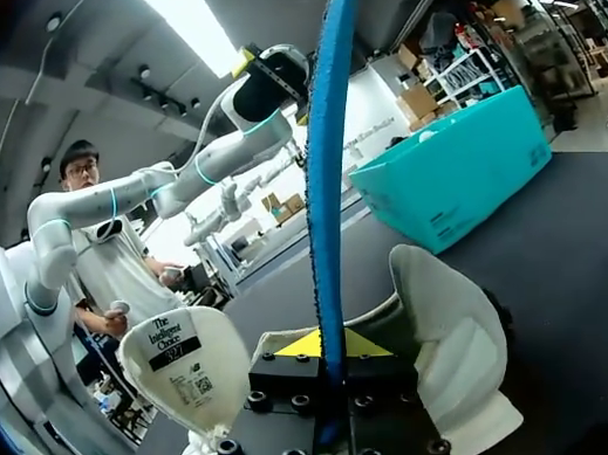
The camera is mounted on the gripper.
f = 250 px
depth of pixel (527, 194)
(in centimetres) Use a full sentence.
The distance from the camera to pixel (527, 194) is 23.6 centimetres.
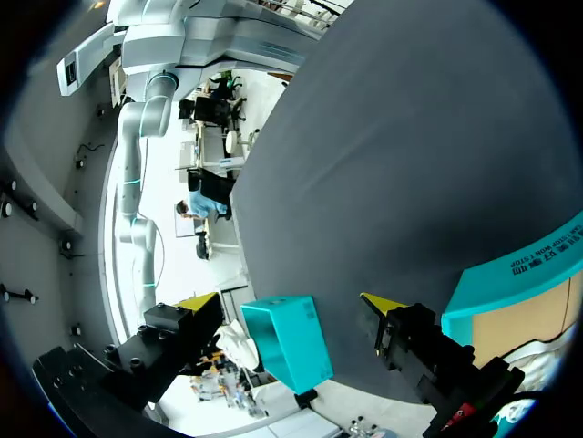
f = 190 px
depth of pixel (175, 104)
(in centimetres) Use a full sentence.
The distance from the camera to pixel (175, 104) is 351.8 centimetres.
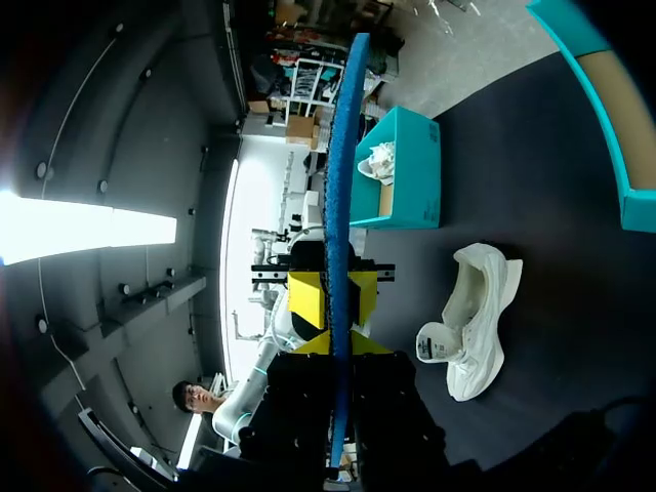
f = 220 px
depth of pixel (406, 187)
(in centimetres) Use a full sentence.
The distance from the camera to pixel (406, 187) is 44.9 centimetres.
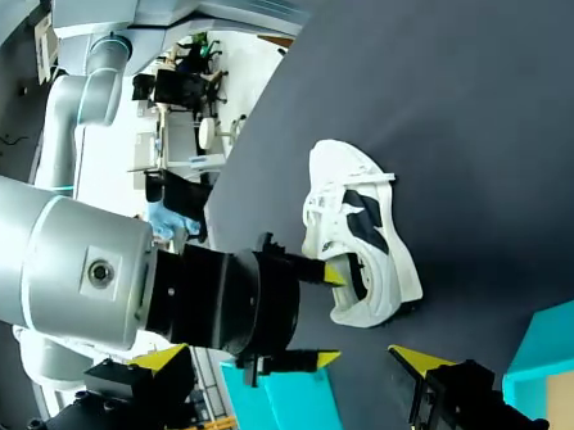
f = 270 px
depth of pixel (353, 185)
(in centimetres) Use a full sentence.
The distance from the camera to pixel (353, 185) is 36.2 centimetres.
